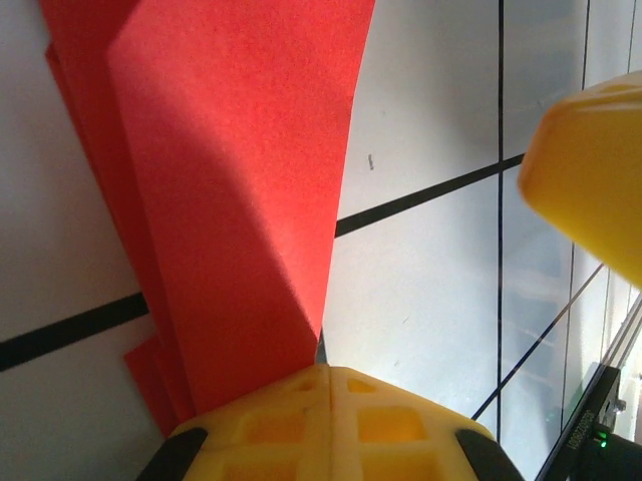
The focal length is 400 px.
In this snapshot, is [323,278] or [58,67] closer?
[58,67]

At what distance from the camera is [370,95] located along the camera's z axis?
96 mm

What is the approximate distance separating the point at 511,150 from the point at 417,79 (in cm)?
6.7

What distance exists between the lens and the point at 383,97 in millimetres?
99

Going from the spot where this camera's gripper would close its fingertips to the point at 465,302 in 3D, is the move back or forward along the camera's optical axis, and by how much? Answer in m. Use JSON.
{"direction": "forward", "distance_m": 0.051}

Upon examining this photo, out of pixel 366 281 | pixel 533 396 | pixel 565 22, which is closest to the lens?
pixel 366 281

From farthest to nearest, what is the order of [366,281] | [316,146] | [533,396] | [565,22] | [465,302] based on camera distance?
[533,396] > [565,22] > [465,302] > [366,281] > [316,146]

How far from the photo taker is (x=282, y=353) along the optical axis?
0.079 metres

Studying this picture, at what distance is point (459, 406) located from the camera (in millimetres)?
153

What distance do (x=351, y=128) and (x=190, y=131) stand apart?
0.044 metres

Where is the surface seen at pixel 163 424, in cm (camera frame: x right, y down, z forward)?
(-2.8, 3.2, 6.9)

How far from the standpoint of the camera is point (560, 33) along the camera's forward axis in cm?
17.4

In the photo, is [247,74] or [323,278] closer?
[247,74]

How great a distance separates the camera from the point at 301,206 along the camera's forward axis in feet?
0.252

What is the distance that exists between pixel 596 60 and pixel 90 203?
25.9cm

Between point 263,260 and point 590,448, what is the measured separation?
1.073 feet

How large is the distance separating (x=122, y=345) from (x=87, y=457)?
0.018 metres

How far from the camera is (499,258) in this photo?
0.526 feet

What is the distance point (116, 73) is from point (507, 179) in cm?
14.4

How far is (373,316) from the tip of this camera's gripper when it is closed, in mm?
24

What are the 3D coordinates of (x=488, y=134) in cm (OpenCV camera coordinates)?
(6.0, -3.8, 13.9)

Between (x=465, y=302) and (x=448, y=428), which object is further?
(x=465, y=302)

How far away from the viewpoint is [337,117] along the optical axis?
80 millimetres

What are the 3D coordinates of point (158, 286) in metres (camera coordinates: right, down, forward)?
(-0.025, 0.007, 0.063)

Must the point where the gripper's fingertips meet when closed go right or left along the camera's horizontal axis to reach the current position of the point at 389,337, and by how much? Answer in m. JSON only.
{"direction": "right", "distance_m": 0.019}

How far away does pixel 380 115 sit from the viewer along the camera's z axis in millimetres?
99

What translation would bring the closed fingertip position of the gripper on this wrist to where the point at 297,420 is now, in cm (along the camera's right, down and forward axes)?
(-0.5, -0.3, -2.4)
